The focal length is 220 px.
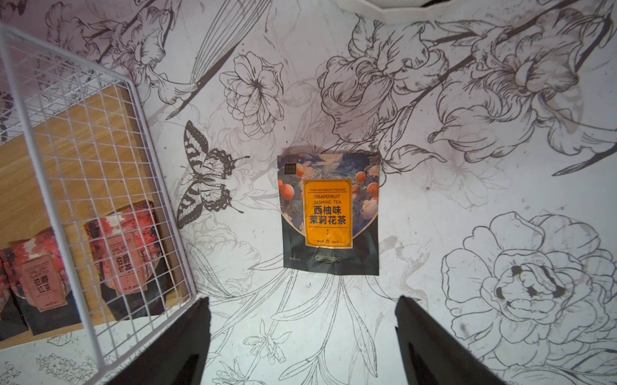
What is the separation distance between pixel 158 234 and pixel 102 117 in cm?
11.4

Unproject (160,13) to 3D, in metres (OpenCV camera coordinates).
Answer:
(-0.126, -0.145, 0.191)

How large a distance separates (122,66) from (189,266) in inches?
7.32

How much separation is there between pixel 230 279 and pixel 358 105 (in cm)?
17.7

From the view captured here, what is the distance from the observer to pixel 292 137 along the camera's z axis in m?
0.177

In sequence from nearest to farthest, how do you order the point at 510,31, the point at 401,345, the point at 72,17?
the point at 401,345, the point at 510,31, the point at 72,17

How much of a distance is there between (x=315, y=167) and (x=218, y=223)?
0.100m

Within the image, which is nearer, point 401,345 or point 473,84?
point 401,345

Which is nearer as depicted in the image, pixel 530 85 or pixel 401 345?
pixel 401 345

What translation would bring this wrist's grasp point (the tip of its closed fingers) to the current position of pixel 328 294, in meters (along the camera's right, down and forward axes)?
(0.021, 0.031, 0.085)

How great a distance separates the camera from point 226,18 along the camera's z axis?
0.593 feet

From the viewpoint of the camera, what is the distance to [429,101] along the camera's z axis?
15.7 centimetres

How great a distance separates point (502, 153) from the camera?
0.495 ft

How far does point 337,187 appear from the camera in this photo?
0.168m

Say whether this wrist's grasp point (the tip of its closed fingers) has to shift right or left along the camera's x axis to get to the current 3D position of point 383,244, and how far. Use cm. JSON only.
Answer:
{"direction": "right", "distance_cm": 6.3}

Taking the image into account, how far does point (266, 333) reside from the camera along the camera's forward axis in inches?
7.59

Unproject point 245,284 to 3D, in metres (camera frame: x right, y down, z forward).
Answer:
(-0.052, 0.080, 0.194)

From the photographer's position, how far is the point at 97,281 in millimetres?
204

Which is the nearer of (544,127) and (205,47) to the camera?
(544,127)

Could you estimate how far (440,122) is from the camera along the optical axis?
0.157m

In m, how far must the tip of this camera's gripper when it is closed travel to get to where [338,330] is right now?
0.108

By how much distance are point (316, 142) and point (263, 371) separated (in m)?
0.195

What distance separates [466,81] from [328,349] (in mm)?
220

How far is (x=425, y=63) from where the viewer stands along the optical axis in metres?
0.156

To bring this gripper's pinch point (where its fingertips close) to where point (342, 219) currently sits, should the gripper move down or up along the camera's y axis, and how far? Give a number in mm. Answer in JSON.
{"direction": "up", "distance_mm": 29}

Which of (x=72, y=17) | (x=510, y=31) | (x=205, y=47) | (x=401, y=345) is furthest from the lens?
(x=72, y=17)

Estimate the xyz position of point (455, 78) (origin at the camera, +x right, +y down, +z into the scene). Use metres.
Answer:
(0.108, -0.073, 0.153)
